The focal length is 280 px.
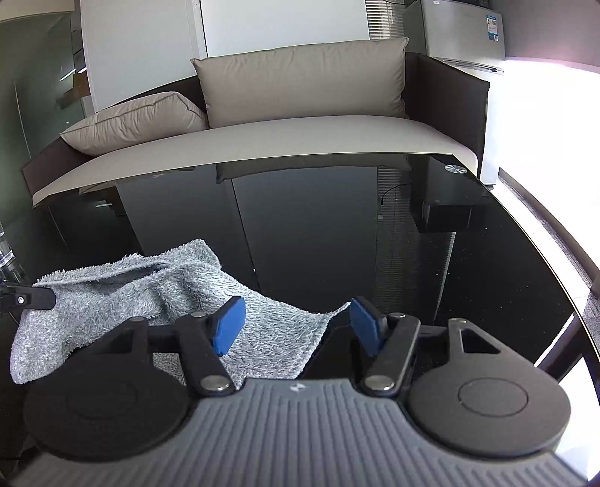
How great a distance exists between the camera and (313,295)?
0.666ft

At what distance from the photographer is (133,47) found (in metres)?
1.254

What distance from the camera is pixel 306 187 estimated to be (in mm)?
366

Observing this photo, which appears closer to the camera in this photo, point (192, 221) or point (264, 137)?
point (192, 221)

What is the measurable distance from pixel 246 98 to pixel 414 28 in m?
0.987

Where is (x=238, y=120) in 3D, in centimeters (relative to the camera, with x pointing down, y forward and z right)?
(-53.9, 118.5, -27.7)

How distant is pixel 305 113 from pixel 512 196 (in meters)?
1.216

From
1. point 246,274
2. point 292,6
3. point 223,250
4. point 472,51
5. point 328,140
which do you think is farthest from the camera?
point 292,6

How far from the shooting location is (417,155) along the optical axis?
44.3cm

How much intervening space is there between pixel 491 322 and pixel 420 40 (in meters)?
1.476

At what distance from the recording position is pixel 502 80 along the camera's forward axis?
0.993 m

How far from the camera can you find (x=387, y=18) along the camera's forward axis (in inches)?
50.83

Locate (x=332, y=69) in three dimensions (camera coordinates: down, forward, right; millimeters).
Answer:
(-693, 996, 137)

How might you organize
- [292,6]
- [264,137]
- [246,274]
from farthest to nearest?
[292,6] → [264,137] → [246,274]

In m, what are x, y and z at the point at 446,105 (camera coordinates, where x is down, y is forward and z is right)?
(-0.453, 0.781, 0.506)

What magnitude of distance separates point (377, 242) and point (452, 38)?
4.510 ft

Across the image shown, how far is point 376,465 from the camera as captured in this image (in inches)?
1.36

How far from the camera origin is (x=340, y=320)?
0.550ft

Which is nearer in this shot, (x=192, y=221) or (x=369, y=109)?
(x=192, y=221)

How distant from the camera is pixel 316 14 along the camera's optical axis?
1.106 meters

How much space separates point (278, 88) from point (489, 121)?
43.94 inches

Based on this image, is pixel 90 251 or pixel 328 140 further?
pixel 328 140

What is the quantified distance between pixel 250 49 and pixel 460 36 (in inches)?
43.87
